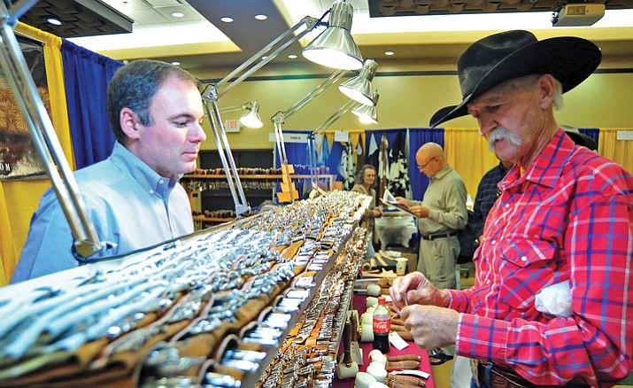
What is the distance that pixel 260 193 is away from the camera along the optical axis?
29.5ft

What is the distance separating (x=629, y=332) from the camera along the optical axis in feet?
3.79

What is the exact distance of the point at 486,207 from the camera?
406 centimetres

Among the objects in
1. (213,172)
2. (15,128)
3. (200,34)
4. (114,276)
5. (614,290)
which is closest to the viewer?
(114,276)

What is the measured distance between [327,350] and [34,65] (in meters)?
2.85

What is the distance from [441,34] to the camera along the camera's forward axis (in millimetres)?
6863

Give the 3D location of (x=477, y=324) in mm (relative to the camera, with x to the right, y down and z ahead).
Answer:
(567, 459, 1311)

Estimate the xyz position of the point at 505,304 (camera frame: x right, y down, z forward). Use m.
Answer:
(0.74, 0.43, 1.45)

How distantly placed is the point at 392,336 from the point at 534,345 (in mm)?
1881

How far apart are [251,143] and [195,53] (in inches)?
95.0

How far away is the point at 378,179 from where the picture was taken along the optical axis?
809 cm

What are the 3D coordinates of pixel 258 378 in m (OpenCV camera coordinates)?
(-0.10, 0.33, 0.66)

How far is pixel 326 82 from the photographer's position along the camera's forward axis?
366 cm

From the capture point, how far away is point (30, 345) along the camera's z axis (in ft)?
1.39

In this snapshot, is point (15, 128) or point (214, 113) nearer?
point (214, 113)

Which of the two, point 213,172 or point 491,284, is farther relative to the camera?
point 213,172

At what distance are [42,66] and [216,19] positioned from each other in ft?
11.1

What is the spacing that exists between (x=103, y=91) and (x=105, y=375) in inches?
140

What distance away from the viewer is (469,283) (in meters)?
7.47

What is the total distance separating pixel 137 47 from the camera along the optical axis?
766cm

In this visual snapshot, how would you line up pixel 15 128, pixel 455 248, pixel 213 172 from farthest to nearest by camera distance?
pixel 213 172 → pixel 455 248 → pixel 15 128

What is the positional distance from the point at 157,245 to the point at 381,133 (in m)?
7.36

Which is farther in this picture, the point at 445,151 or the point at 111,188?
the point at 445,151
